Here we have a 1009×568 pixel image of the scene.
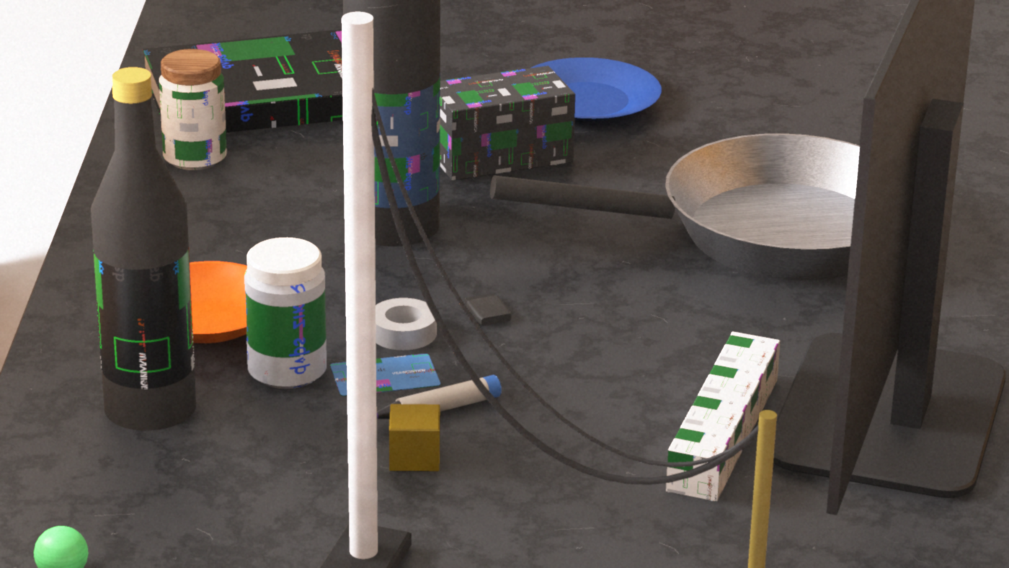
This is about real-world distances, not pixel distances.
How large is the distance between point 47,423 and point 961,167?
0.970 metres

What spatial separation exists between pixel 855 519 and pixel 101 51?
2.546 meters

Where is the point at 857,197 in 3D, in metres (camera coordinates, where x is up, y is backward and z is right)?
(0.060, -1.795, 0.242)

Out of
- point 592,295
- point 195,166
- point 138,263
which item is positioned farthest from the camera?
point 195,166

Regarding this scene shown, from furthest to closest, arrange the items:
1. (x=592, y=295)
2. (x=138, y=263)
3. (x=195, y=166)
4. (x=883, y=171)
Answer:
(x=195, y=166) > (x=592, y=295) > (x=138, y=263) > (x=883, y=171)

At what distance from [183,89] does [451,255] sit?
12.68 inches

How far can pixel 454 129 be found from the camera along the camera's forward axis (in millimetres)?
2528

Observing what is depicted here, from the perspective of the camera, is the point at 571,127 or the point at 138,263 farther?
the point at 571,127

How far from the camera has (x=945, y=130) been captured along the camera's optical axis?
2.019 m

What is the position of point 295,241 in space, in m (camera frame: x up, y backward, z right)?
(0.036, -2.195, -0.175)

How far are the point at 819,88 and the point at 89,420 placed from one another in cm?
95.8

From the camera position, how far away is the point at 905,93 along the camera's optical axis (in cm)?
191.1

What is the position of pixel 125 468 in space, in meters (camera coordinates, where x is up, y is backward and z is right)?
(-0.148, -2.094, -0.303)

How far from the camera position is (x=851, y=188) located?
2.530 meters

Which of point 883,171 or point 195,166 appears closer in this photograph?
point 883,171

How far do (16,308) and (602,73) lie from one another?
1154 millimetres

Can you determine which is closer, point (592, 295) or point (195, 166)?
point (592, 295)

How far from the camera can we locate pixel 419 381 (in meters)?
2.218

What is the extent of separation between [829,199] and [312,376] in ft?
1.950

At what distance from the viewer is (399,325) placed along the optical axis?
2265mm

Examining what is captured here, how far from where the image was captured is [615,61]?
2769mm

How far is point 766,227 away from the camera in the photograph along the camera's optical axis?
247.0 cm

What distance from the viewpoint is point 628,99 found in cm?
271.8
